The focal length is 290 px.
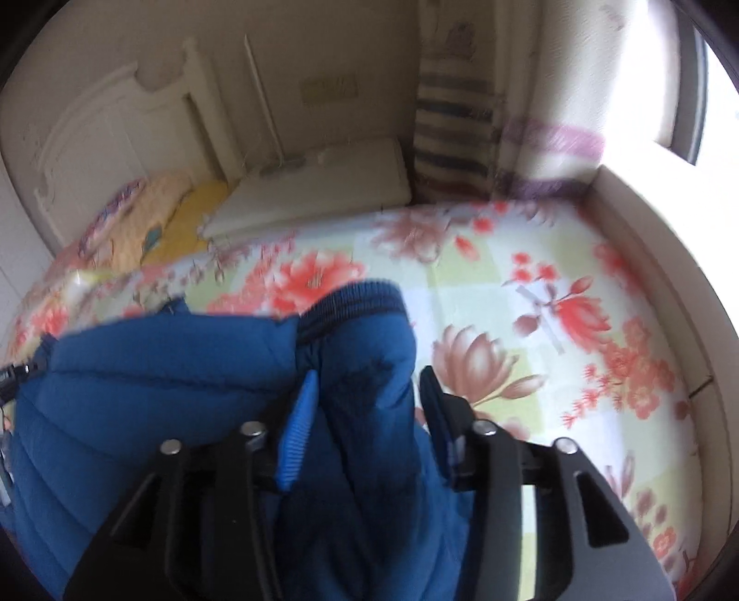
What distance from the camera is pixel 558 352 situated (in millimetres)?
158

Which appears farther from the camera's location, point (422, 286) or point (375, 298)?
point (422, 286)

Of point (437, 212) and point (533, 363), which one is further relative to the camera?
point (437, 212)

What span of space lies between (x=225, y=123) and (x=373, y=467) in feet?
3.403

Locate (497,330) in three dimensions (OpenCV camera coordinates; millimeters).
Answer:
(87, 17, 177)

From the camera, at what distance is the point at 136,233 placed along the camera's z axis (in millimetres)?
649

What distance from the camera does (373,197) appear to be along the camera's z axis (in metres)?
0.589

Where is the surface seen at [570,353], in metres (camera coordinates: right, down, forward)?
(0.136, 0.033, 0.155)

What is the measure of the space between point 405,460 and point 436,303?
125 millimetres

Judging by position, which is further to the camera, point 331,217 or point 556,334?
point 331,217

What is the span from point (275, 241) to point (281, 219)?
1.240 feet

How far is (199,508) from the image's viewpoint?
54 mm

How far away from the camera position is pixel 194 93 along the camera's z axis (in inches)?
23.68

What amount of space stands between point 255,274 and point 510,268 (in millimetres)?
224

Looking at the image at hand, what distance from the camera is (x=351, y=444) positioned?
0.101 metres

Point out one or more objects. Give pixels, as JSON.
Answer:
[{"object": "blue jacket", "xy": [138, 370]}]

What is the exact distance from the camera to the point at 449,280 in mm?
210

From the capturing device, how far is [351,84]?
2.253 ft
